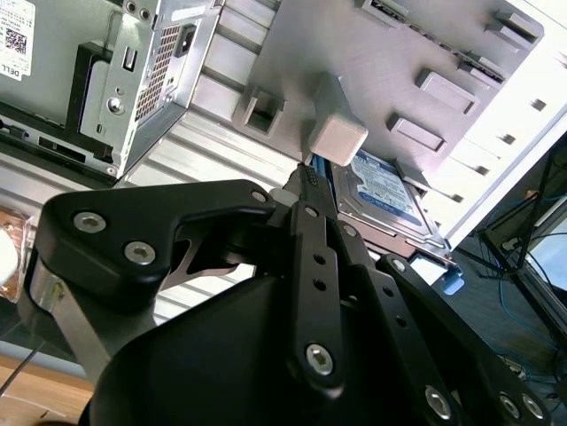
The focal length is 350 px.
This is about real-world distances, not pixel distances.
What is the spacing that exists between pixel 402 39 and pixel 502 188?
205 mm

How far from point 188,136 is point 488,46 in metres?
0.30

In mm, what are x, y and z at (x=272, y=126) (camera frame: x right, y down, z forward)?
(-9, -76, 317)

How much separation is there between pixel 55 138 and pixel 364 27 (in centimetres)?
25.8

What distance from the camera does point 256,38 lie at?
0.32m

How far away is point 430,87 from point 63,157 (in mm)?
299

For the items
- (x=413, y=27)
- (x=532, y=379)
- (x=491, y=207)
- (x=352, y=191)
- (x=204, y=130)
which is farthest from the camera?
(x=532, y=379)

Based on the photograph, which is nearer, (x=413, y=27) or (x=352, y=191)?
(x=352, y=191)

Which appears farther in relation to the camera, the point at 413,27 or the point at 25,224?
the point at 25,224

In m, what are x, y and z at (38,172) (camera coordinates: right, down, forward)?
(-0.282, -0.044, 0.402)

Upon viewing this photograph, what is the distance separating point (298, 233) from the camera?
102 millimetres

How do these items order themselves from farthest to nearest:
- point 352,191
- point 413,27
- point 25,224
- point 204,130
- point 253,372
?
point 25,224 > point 204,130 > point 413,27 > point 352,191 > point 253,372

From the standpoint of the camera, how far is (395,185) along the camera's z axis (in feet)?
1.04

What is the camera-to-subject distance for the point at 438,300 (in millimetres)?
108

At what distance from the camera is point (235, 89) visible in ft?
1.13

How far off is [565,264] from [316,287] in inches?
63.37

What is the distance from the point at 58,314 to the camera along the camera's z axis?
77 mm

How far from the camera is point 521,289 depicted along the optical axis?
3.431ft

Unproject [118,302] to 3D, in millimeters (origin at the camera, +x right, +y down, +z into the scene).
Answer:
(-34, 19, 71)

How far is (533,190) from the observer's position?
1264 millimetres

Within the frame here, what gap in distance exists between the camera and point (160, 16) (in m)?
0.16

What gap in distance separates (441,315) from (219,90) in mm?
306

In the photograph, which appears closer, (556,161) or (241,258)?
(241,258)
